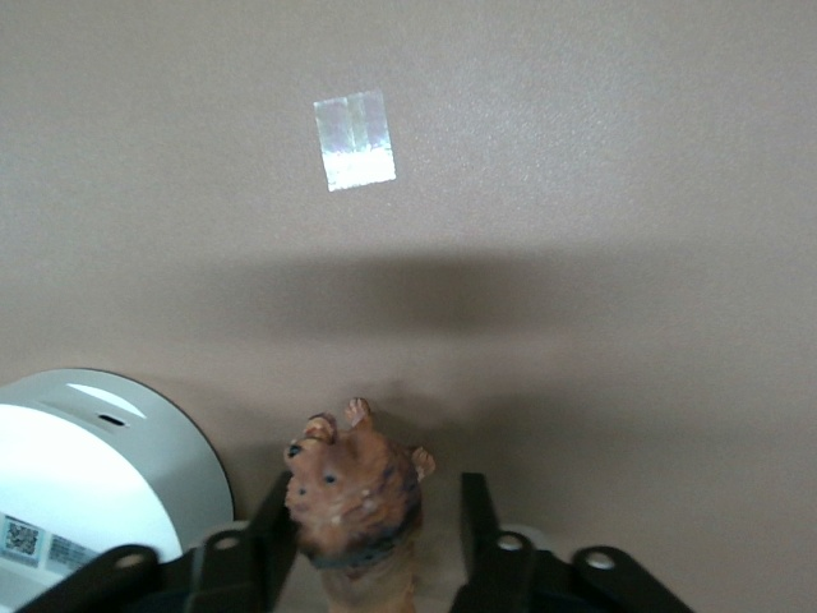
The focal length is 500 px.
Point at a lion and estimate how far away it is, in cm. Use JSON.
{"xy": [354, 491], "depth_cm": 11.8}
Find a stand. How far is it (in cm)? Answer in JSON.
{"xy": [104, 473], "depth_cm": 15.7}
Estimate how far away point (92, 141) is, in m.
0.171
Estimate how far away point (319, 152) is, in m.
0.167
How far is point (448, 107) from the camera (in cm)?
16.1
